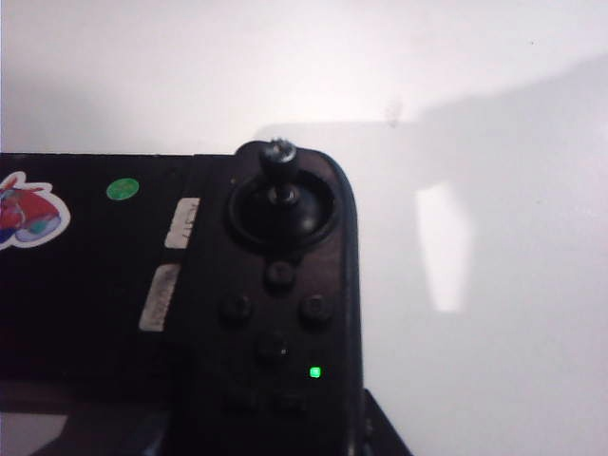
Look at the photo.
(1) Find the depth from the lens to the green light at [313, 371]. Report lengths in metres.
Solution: 0.080
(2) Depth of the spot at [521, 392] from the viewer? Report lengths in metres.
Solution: 0.123
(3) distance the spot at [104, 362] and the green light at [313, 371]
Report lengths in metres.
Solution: 0.049
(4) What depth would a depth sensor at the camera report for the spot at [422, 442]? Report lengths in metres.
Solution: 0.117
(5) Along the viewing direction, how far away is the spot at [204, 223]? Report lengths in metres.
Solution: 0.106
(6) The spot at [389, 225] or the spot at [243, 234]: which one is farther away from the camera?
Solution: spot at [389, 225]
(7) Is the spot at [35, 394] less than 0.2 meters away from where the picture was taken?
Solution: Yep
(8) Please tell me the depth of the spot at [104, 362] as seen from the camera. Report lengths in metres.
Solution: 0.096
